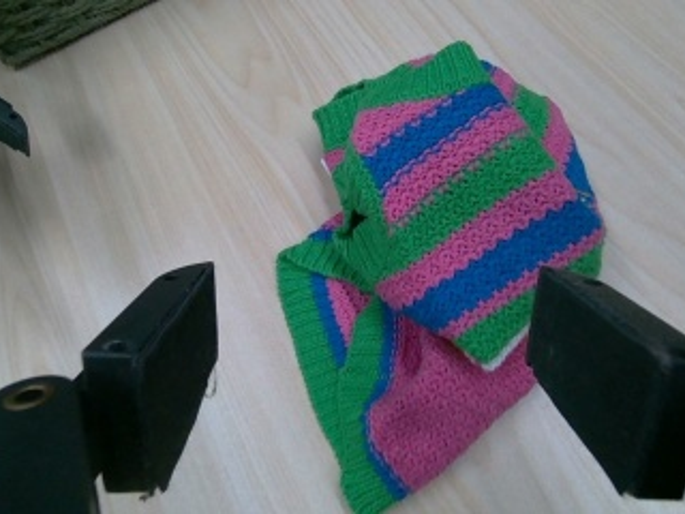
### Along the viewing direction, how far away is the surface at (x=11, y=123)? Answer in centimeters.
21.8 cm or so.

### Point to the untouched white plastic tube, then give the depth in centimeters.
I don't see any untouched white plastic tube in this image.

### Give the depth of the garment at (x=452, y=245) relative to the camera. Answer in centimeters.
Close to 17.5 cm.

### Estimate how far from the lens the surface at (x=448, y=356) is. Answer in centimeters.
Close to 18.0 cm.

